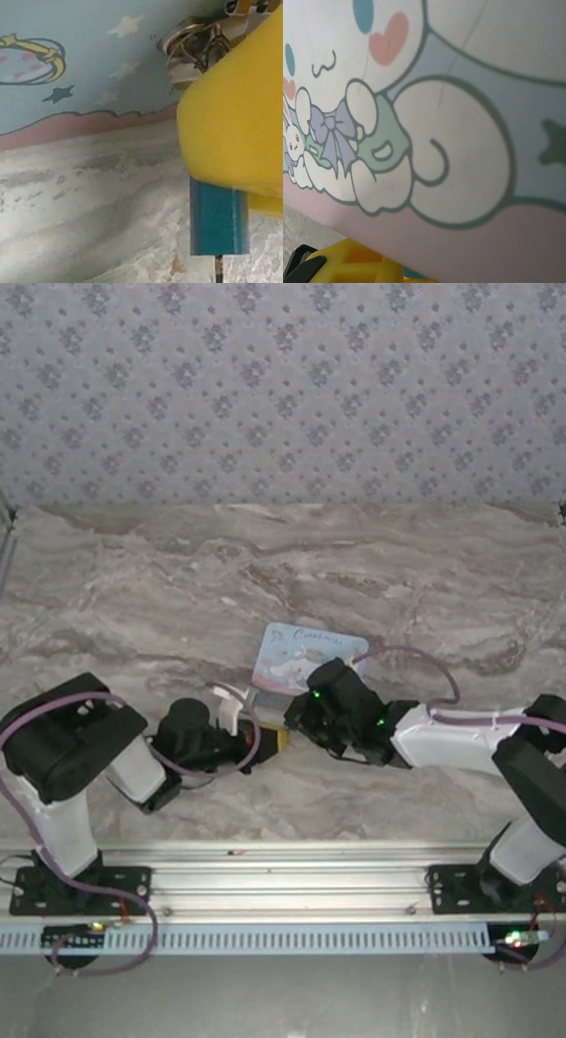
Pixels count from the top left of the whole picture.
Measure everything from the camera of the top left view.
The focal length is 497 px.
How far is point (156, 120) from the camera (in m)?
0.141
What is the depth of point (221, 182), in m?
0.078
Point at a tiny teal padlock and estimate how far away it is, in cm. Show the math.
Position in the image: (217, 216)
Endpoints: (191, 217), (248, 217)
Size in the image = 248 − 191 = 57 px
Physical size ≈ 1.1 cm
Depth = focal length × physical size ÷ size in the image = 497 × 1.1 ÷ 57 = 9.6 cm
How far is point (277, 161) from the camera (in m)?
0.068
